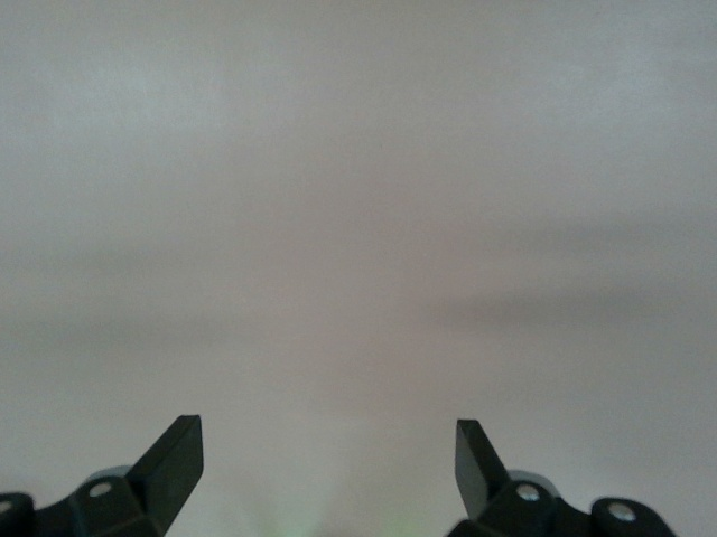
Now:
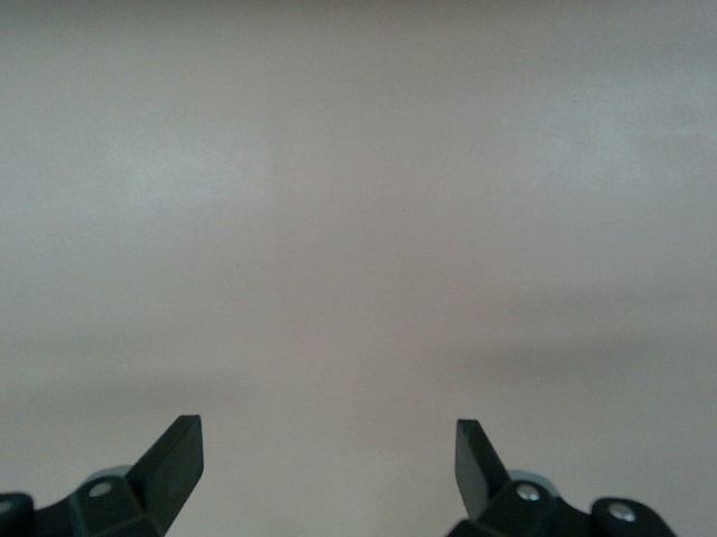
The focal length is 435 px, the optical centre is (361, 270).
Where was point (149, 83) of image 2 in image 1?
out of view
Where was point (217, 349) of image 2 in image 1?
[170, 297]
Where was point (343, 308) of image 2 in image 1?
[309, 256]
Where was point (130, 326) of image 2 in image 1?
[71, 269]
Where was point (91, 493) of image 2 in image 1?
on the gripper
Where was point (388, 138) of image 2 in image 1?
[365, 54]
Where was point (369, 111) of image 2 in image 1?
[342, 18]
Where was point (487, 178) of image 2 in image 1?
[482, 109]
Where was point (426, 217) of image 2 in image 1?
[407, 154]
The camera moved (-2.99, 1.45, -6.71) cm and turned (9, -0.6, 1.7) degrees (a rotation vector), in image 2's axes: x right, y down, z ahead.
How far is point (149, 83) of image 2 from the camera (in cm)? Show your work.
In image 1: out of view, so can't triangulate
Depth ≈ 53.2 cm
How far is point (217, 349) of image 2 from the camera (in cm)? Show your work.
In image 1: (170, 297)
Lens distortion: small
Corrected for the turn = (170, 297) rotated by (-9, 0.6, -1.7) degrees = (173, 372)
Disparity in x = 173 - 217 = -44 px
Pixels from centre = 173 - 361 = -188 px
Depth = (focal length · move right - pixels from centre · move ahead) / disparity = (435 · (-2.99) - (-188) · (-6.71)) / (-44) = (-1300.65 - 1261.48) / (-44) = -2562.13 / (-44) = 58.2 cm
